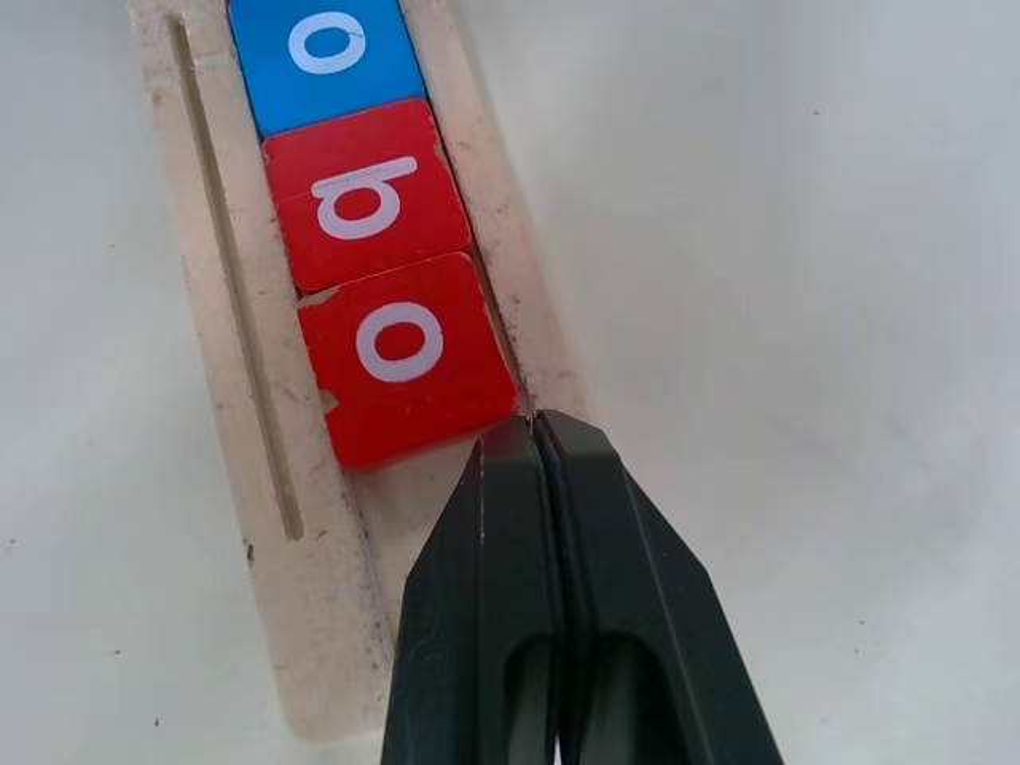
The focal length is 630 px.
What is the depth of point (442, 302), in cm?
10.3
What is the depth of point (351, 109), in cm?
11.4
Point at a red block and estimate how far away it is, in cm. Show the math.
Location: (362, 187)
Opposite edges: (280, 217), (449, 170)
Size in pixels = √((449 − 280)² + (217 − 170)²) = 175 px
Actual size ≈ 3.1 cm
Distance from the camera = focal length × actual size ÷ size in pixels = 630 × 3.1 ÷ 175 = 11.2 cm
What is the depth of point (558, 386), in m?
0.107
